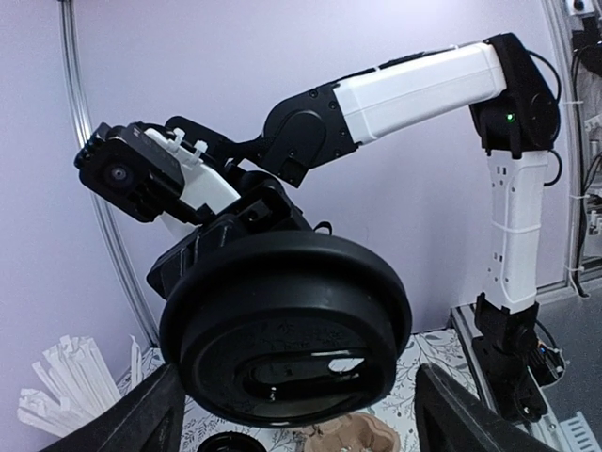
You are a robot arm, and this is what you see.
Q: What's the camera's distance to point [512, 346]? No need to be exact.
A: 33 centimetres.
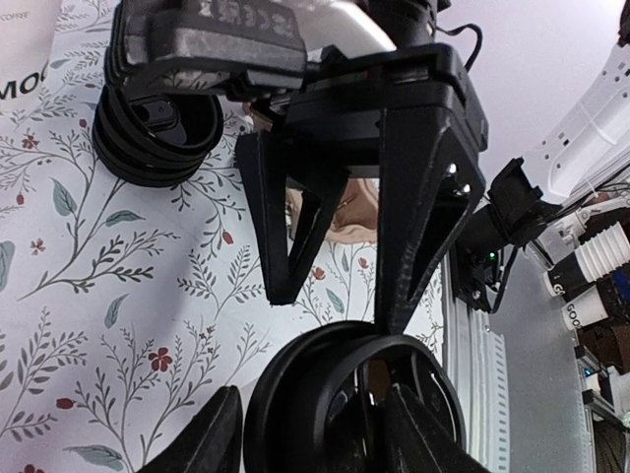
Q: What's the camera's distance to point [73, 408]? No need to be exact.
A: 13 centimetres.
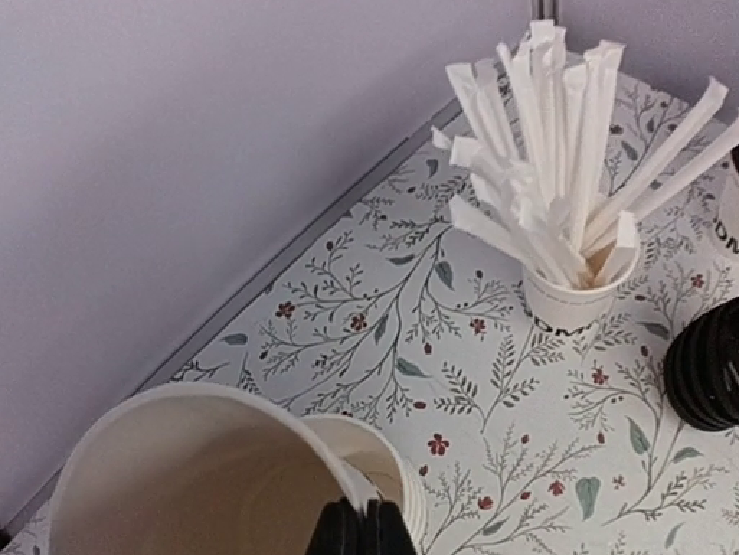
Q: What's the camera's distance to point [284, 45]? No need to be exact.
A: 38 centimetres.
